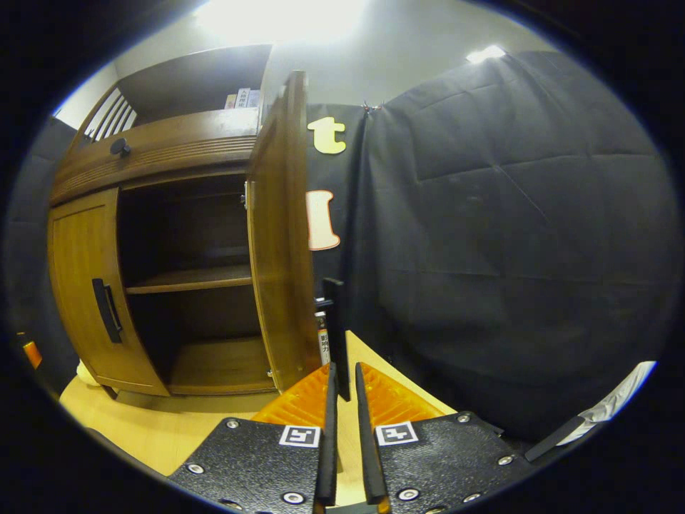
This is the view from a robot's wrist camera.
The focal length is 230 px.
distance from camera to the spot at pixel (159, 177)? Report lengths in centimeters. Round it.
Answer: Approx. 30 centimeters.
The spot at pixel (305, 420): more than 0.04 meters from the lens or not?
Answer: Yep.
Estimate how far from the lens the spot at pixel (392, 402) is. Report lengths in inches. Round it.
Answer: Approx. 3 inches.
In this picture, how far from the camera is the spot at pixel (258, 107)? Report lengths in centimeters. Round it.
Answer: Approx. 37 centimeters.
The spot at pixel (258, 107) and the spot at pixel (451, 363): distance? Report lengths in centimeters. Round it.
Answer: Approx. 103 centimeters.
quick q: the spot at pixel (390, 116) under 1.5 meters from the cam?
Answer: Yep.
